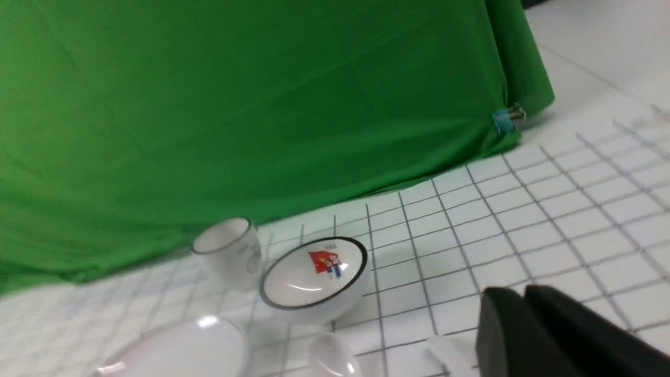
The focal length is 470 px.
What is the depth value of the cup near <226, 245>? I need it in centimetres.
about 53.0 cm
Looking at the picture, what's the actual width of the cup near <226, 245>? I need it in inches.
about 2.7 in
